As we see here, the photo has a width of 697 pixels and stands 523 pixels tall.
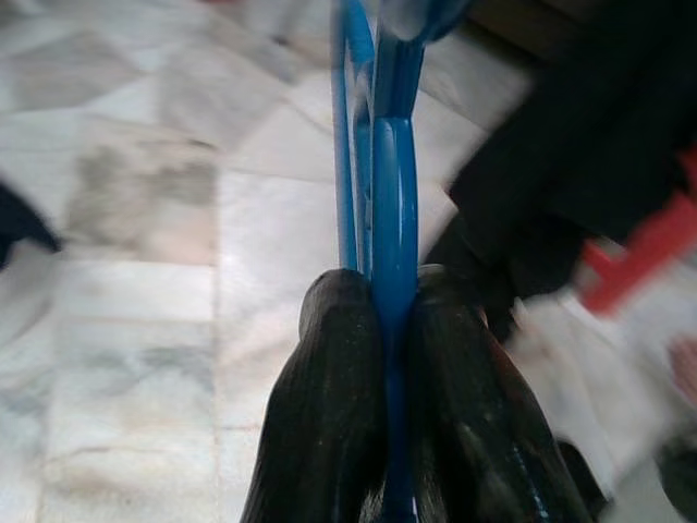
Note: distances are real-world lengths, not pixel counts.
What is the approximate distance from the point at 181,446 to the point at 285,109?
73.0cm

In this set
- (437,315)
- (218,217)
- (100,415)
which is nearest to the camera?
(437,315)

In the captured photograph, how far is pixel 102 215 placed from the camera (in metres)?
0.898

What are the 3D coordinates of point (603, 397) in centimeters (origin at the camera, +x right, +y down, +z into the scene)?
(46.3, 24.8, 80.4)

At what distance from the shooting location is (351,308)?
74 mm

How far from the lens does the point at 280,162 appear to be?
3.122 ft

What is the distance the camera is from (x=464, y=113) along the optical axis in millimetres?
1012

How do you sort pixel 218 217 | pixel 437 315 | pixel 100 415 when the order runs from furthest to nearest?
pixel 218 217 > pixel 100 415 > pixel 437 315

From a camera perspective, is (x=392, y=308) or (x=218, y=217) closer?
(x=392, y=308)

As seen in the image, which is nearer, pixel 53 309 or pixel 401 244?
pixel 401 244

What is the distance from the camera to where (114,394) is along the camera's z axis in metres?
0.754

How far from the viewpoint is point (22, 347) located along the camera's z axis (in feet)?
2.597

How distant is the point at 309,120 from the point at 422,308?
3.243ft

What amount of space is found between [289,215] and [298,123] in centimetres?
23.9

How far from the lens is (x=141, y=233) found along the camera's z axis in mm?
882

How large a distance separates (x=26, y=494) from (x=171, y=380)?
26.4 centimetres

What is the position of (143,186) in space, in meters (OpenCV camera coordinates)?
(-0.442, -0.159, 0.925)

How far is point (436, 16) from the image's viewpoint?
60 millimetres

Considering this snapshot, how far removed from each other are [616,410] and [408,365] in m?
0.899

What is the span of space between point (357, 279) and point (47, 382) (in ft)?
2.907

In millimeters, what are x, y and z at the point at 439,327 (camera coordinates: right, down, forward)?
(14, 10, 70)

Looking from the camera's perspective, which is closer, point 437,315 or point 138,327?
point 437,315

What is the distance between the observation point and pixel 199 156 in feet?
3.139
